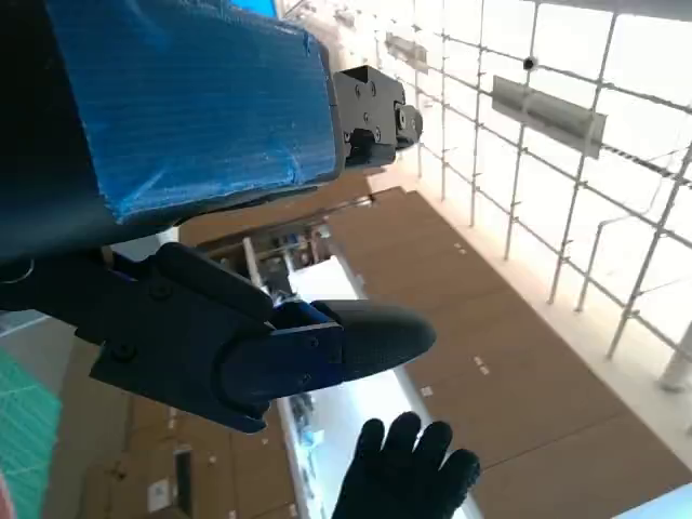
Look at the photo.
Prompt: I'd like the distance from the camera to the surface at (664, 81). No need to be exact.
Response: 2.20 meters

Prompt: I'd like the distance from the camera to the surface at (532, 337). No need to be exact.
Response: 2.29 meters

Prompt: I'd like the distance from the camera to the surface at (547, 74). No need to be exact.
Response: 2.86 meters

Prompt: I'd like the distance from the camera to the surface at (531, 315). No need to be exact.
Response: 2.42 meters

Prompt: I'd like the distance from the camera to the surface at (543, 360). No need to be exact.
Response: 2.15 meters

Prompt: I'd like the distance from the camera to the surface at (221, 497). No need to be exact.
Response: 1.82 meters

